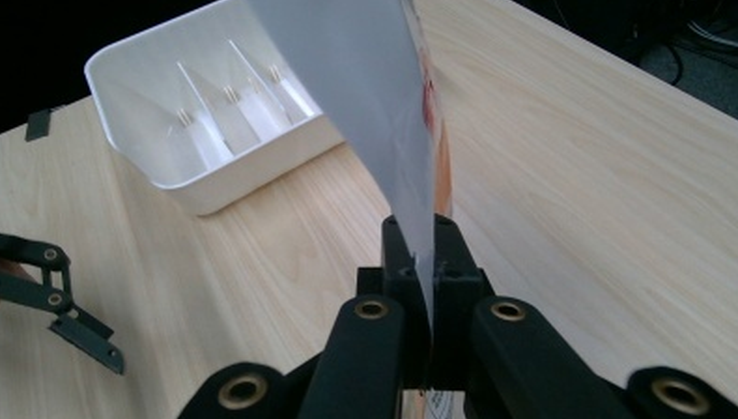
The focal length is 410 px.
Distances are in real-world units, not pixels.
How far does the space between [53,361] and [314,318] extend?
18.7 cm

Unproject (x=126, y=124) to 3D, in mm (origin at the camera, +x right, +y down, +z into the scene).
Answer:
(-191, -67, 320)

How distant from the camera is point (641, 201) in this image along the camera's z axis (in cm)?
29.2

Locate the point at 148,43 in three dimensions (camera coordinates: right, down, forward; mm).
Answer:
(-184, -138, 341)

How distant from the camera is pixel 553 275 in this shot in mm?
270

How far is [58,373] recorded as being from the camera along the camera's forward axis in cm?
27.9

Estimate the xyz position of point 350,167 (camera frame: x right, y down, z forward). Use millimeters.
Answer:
(-16, -36, 348)

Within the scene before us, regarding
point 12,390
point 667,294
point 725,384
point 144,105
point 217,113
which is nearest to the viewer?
point 725,384

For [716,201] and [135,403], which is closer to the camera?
[135,403]

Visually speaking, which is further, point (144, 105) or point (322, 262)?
point (144, 105)

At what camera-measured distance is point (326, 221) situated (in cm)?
32.0

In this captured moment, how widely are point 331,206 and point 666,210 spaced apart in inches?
9.69

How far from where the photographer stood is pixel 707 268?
0.847 feet

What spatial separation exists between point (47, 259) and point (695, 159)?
1.388 ft

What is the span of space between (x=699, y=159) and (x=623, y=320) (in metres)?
0.154

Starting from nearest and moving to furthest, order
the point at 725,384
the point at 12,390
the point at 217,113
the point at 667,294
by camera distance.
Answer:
the point at 725,384 < the point at 667,294 < the point at 12,390 < the point at 217,113

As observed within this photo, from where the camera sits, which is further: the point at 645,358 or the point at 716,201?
the point at 716,201

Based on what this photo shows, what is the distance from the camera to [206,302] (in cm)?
29.5

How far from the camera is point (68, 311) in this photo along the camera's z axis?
201 mm

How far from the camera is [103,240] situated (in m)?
0.340

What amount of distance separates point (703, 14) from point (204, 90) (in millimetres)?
1634

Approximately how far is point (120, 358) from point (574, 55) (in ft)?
1.434

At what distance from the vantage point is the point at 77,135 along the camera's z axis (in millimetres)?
422
